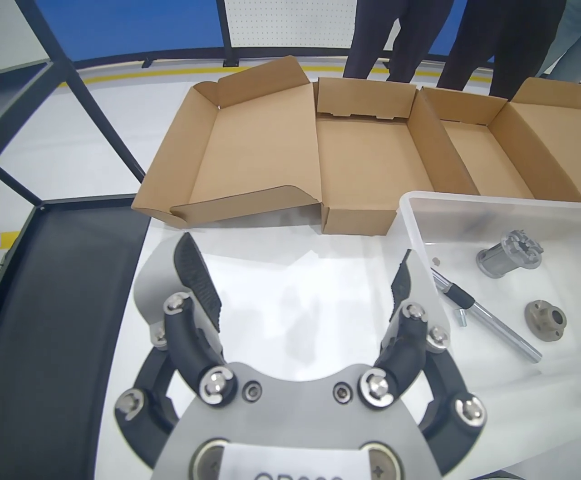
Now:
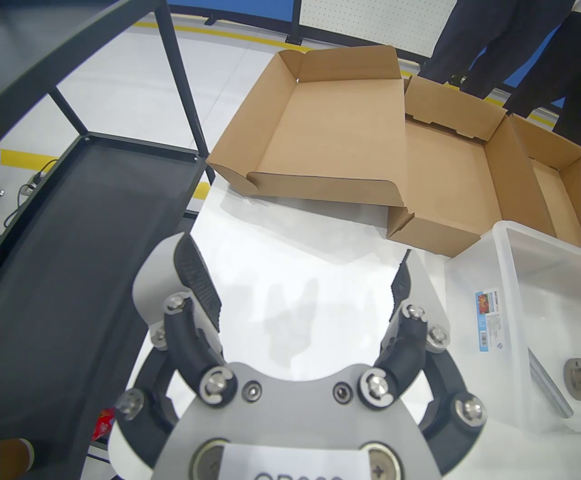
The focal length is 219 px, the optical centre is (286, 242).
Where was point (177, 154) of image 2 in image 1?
[129, 200]
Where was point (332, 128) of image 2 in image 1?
[253, 145]
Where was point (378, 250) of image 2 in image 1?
[316, 246]
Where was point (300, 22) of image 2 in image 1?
[232, 45]
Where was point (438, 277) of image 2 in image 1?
[377, 257]
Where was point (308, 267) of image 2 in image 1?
[252, 279]
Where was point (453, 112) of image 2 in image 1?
[366, 100]
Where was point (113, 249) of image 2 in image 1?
[85, 306]
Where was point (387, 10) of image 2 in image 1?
[310, 14]
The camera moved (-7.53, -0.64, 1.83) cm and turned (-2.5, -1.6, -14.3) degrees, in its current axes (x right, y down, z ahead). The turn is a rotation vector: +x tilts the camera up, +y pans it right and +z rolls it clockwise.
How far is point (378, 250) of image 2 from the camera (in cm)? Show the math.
In image 1: (316, 246)
Lens distortion: small
With the camera's turn undone = (316, 246) rotated by (2.5, 1.6, 14.3) degrees = (321, 245)
Parallax in x = 321 - 378 = -57 px
Pixels from centre = 321 - 286 = 35 px
Depth = (focal length · move right - pixels from centre · move ahead) / parallax = (219 · (-7.53) - 35 · 1.83) / (-57) = (-1649.07 - 64.05) / (-57) = -1713.12 / (-57) = 30.1 cm
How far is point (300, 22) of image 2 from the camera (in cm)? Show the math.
In image 1: (232, 45)
Lens distortion: too large to triangulate
Depth ≈ 142.7 cm
